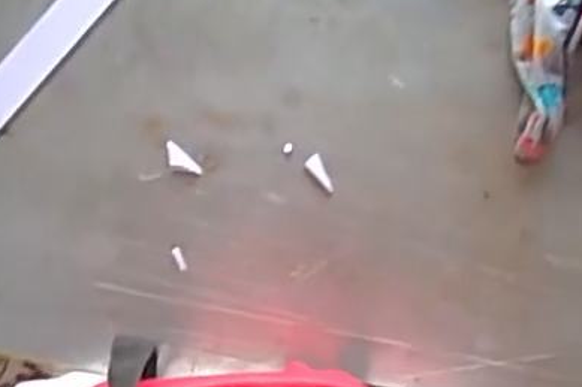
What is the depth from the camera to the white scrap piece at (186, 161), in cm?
55.2
